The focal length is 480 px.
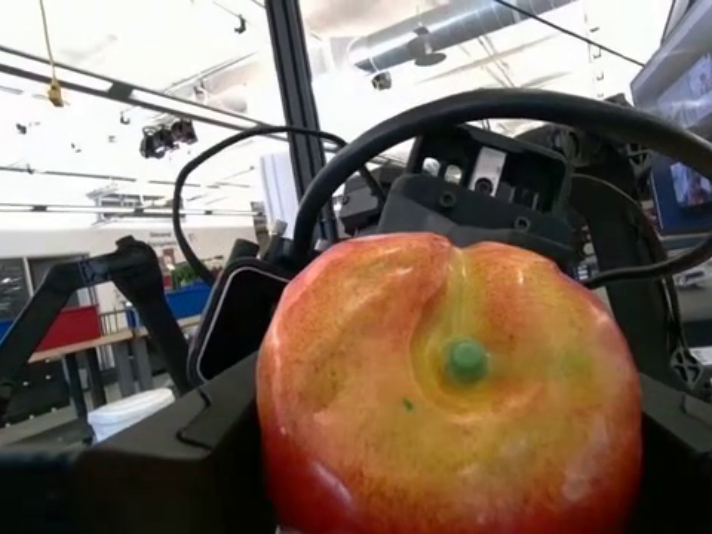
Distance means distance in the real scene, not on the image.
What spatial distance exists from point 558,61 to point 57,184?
460.5 centimetres

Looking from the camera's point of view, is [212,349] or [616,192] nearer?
[212,349]

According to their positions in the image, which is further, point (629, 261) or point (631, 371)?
point (629, 261)

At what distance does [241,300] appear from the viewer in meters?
0.169

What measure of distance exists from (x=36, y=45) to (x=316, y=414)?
426.4cm

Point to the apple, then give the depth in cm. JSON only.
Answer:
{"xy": [451, 389], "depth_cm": 6.5}

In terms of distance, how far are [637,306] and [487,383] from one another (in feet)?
1.392

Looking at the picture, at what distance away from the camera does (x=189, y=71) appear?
13.159 ft

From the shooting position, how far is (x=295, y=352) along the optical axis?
67 millimetres

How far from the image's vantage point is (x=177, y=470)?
0.050 m

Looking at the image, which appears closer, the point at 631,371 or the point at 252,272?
the point at 631,371

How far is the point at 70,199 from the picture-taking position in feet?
15.396

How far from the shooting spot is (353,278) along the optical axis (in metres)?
0.070

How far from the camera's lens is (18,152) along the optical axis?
164.38 inches

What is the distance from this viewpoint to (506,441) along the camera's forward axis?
0.060m

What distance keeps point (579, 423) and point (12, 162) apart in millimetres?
5162

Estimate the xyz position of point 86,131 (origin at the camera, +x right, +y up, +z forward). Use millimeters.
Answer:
(-2349, 1188, 4312)

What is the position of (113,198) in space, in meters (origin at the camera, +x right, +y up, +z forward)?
(-2.415, 0.690, 4.917)
